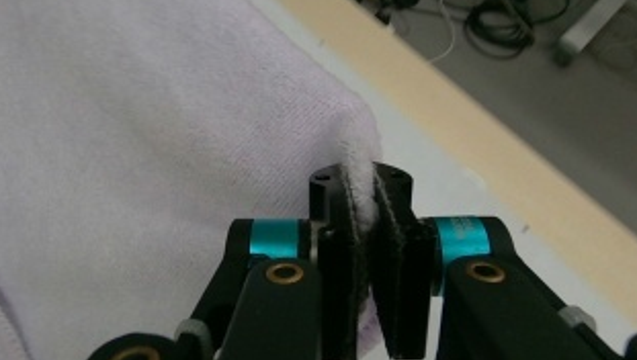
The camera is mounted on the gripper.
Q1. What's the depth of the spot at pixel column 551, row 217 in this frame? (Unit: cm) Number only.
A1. 30.3

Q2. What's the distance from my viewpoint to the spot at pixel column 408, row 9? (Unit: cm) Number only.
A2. 139.1

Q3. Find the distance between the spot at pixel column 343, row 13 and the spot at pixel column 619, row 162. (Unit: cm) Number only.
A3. 108.2

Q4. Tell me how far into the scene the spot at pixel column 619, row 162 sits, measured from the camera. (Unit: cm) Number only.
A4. 115.7

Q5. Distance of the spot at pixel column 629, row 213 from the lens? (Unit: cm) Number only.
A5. 107.6

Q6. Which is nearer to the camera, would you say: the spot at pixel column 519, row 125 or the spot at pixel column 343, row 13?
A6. spot at pixel column 343, row 13

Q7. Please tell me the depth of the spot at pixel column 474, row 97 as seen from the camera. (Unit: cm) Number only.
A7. 122.3

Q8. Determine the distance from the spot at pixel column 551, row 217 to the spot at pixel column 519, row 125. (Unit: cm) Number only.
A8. 97.5

